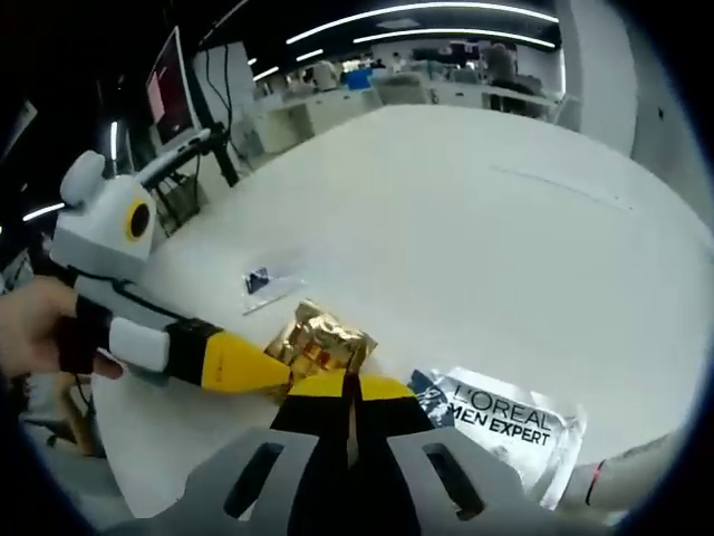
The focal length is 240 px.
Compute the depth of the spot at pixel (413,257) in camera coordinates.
roughly 7.2 inches
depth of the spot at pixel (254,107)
roughly 98.1 inches
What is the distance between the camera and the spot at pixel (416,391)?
roughly 4.4 inches
